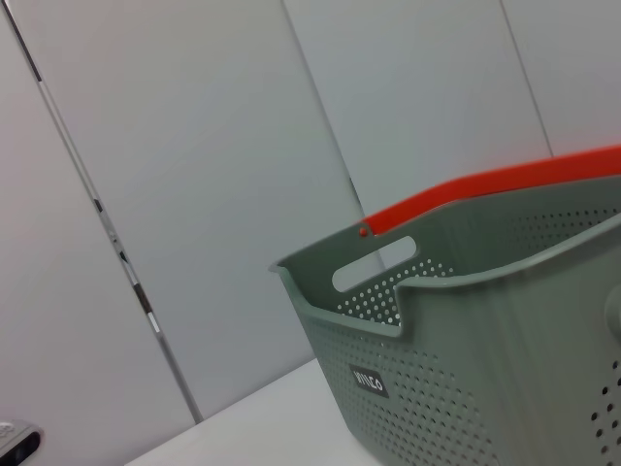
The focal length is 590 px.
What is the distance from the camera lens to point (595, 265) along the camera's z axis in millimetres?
300

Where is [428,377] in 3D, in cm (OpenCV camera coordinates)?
(6.9, 8.8, 36.6)

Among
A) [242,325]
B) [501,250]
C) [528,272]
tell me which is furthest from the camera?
[242,325]

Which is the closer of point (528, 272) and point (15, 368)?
point (528, 272)

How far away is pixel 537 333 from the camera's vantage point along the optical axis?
298 mm

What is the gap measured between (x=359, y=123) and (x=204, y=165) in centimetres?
22.9

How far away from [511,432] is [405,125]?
50.3 cm

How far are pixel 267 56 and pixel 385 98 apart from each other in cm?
21.0

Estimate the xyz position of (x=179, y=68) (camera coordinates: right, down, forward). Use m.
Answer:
(-0.192, -0.232, 0.825)

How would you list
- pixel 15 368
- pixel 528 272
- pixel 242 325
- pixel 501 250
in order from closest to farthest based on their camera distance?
pixel 528 272
pixel 501 250
pixel 15 368
pixel 242 325

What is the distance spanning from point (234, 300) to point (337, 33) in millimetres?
398

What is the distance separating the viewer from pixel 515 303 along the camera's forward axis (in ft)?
0.962

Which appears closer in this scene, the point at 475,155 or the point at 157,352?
the point at 475,155

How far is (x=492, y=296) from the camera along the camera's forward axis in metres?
0.294

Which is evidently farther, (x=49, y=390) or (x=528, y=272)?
(x=49, y=390)

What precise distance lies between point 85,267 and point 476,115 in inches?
20.61

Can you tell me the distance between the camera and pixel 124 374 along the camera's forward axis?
787 millimetres

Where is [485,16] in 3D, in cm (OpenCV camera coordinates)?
(16.9, -21.7, 59.1)

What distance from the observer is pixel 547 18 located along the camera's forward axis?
533 mm

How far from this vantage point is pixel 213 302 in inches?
32.78

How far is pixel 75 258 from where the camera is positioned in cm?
77.0

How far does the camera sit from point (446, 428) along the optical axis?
37.3 cm

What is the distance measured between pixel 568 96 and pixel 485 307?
32.8cm
